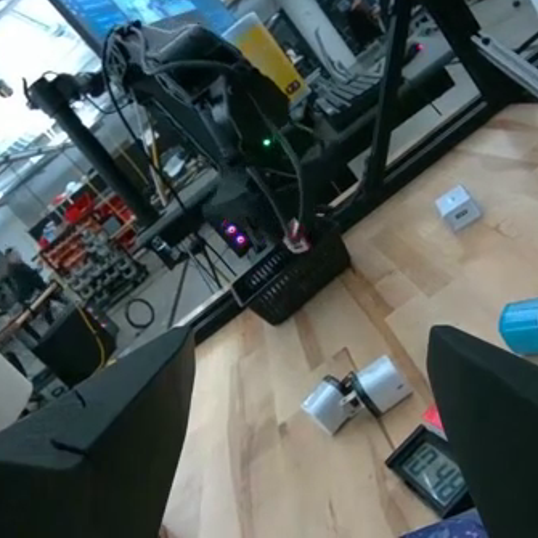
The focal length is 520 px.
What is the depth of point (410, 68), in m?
1.000
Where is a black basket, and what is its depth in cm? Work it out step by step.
Pixel: (281, 281)
Opposite edges: (251, 308), (339, 233)
Apparent size = √((339 - 251)² + (308 - 233)²) = 116 px
Actual size ≈ 13.7 cm
Depth = focal length · actual size / apparent size = 520 · 13.7 / 116 = 61.4 cm
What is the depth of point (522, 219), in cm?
46.3
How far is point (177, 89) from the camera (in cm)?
54.0
